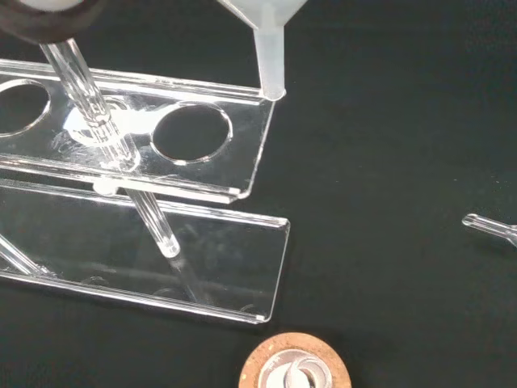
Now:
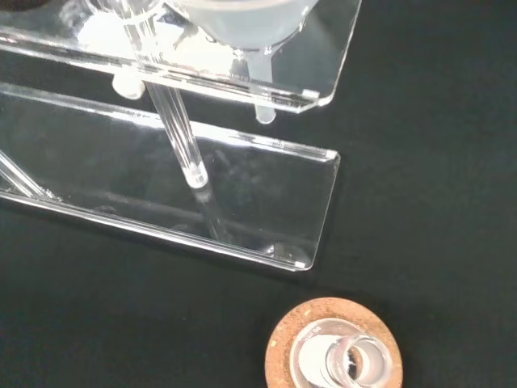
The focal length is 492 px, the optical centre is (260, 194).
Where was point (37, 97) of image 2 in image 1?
[33, 189]
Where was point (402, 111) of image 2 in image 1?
[338, 183]
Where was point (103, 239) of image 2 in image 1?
[93, 306]
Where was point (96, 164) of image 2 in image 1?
[85, 242]
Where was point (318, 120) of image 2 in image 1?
[271, 193]
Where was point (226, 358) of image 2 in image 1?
out of view
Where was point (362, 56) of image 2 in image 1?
[303, 140]
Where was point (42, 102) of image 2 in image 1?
[37, 192]
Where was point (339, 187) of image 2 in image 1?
[290, 247]
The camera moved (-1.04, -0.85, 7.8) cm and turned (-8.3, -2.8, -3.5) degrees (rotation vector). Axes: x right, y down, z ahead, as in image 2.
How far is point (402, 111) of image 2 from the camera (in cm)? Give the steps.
Same point in image 1: (338, 183)
Lens distortion: small
Corrected for the turn = (338, 183) rotated by (8.3, 2.8, 3.5) degrees = (367, 116)
Shift in x = 367 - 402 = -35 px
Pixels from centre = 367 - 260 = 107 px
Depth = (focal length * move right - pixels from centre * move ahead) / shift = (492 * (-1.04) - 107 * 7.8) / (-35) = (-511.68 - 834.6) / (-35) = -1346.28 / (-35) = 38.5 cm
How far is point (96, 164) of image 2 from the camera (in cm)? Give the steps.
Same point in image 1: (85, 242)
Lens distortion: small
Corrected for the turn = (85, 242) rotated by (8.3, 2.8, 3.5) degrees = (112, 161)
Shift in x = 112 - 96 = 16 px
Pixels from centre = 112 - 260 = -148 px
Depth = (focal length * move right - pixels from centre * move ahead) / shift = (492 * (-1.04) - (-148) * 7.8) / 16 = (-511.68 - (-1154.4)) / 16 = 642.72 / 16 = 40.2 cm
